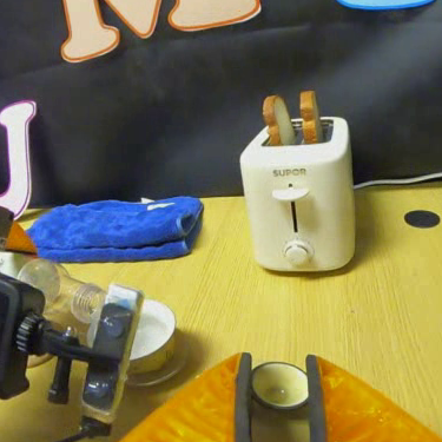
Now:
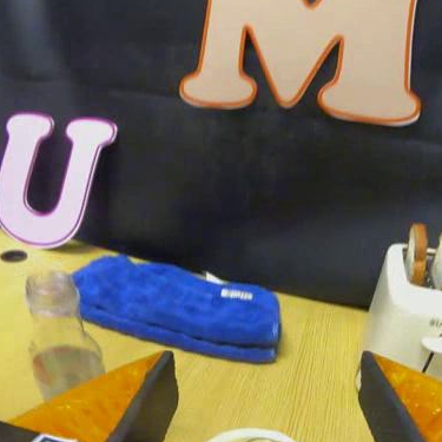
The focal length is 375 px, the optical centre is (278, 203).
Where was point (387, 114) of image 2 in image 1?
[232, 15]
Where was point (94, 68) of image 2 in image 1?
[2, 63]
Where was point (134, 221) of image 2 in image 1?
[74, 174]
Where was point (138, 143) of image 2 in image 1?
[53, 108]
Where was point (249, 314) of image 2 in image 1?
[164, 216]
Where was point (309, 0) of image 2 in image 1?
out of view
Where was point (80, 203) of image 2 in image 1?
[26, 173]
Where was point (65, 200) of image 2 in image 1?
[14, 176]
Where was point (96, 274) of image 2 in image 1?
[44, 222]
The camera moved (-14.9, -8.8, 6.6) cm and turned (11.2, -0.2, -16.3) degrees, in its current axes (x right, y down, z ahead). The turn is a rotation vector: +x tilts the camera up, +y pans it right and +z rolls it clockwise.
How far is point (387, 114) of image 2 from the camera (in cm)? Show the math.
Match in image 1: (232, 15)
Lens distortion: too large to triangulate
Depth ~ 52.4 cm
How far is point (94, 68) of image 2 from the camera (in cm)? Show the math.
Match in image 1: (2, 63)
Lens distortion: too large to triangulate
Depth ~ 58.6 cm
